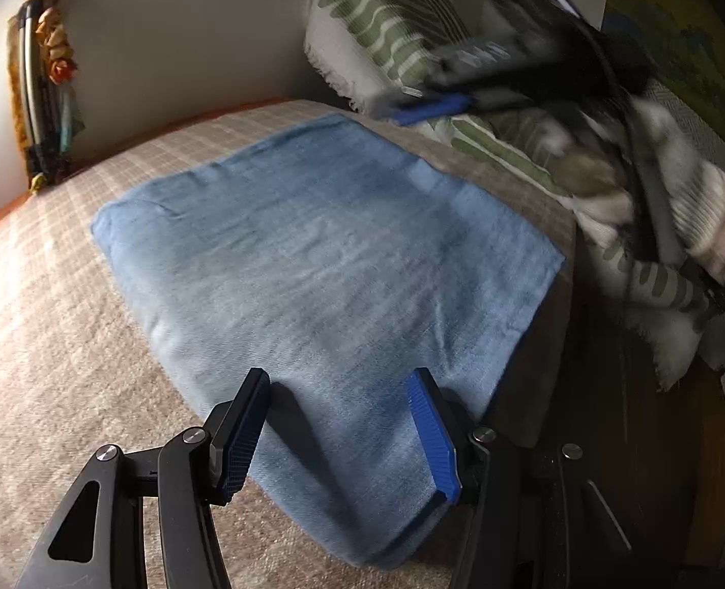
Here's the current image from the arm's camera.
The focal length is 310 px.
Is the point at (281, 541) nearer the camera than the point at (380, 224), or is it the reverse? The point at (281, 541) and the point at (380, 224) differ in depth, and the closer of them is the point at (281, 541).
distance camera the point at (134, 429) In this image, the depth of the point at (134, 429) is roughly 10.9 cm.
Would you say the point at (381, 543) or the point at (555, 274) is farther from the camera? Between the point at (555, 274) and the point at (381, 543), the one that lies farther from the camera is the point at (555, 274).
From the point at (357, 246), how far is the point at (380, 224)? The point at (357, 246) and the point at (380, 224) sit about 2.6 cm from each other.
